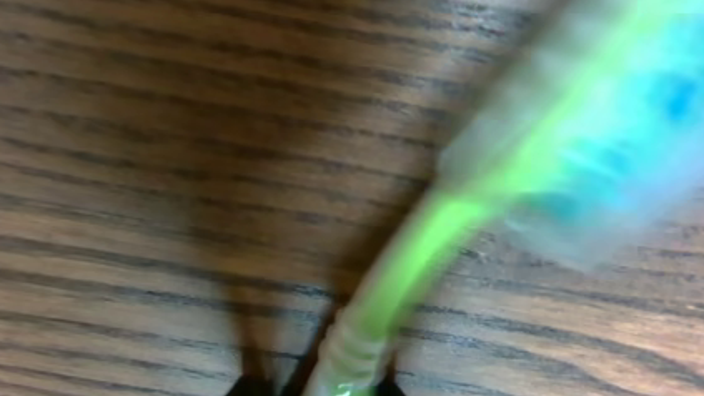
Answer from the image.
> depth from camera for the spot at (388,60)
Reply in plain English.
The camera is 0.070 m from the spot at (388,60).
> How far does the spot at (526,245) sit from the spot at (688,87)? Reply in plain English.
Roughly 0.029 m in a straight line.
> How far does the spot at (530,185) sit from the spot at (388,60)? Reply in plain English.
That's roughly 0.026 m.
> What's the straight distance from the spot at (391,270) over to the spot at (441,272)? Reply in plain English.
About 0.008 m.
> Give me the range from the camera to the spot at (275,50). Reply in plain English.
Maybe 0.070 m.
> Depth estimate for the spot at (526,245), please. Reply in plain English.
Somewhere near 0.082 m.
